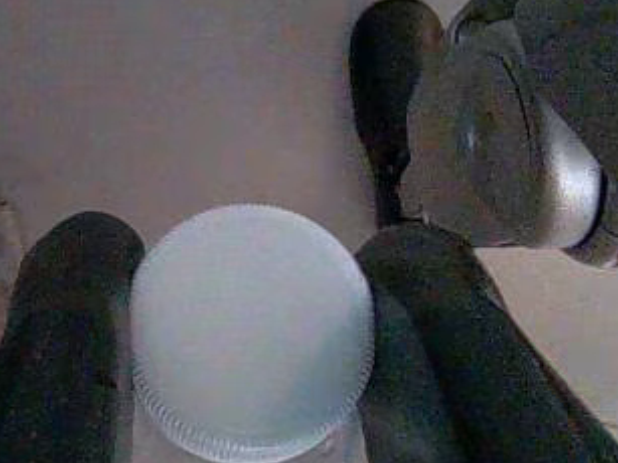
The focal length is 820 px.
Prompt: Depth-wise, which is further back, the spot at pixel [270, 117] or the white cap at [250, 333]? Answer unknown if you can't see it.
Response: the spot at pixel [270, 117]

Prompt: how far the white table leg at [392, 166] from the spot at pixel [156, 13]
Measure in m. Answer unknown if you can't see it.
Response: unknown

Prompt: Which object lies further away from the lens, the spot at pixel [582, 69] or the spot at pixel [286, 373]?
Response: the spot at pixel [582, 69]

